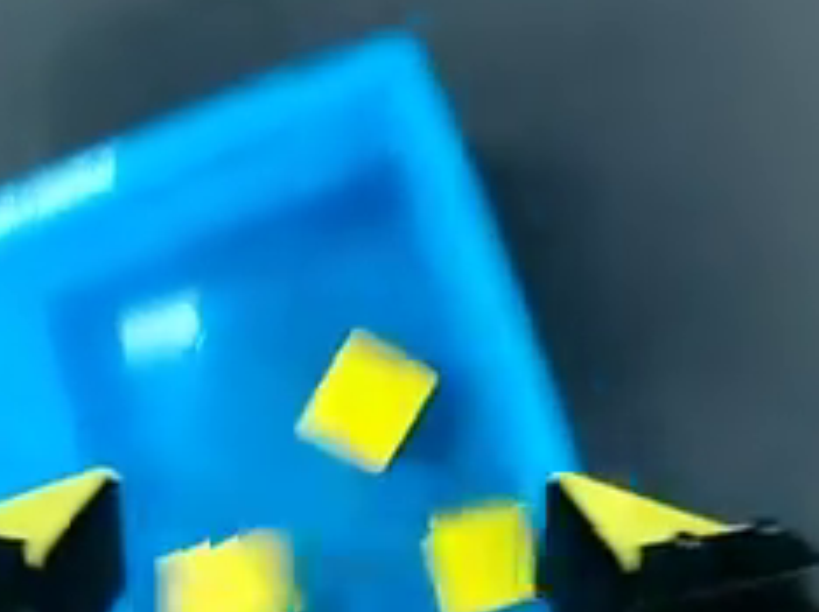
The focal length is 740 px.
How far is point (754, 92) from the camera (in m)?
0.250
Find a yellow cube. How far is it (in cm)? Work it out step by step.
Location: (369, 400)
Opposite edges: (338, 453), (398, 350)
Span in pixels = sqrt((398 - 338)**2 + (453 - 350)**2) = 119 px
Actual span ~ 3.9 cm
Distance = focal length * actual span / span in pixels = 740 * 3.9 / 119 = 24.3 cm
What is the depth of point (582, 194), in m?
0.254
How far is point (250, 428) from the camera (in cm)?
25.1
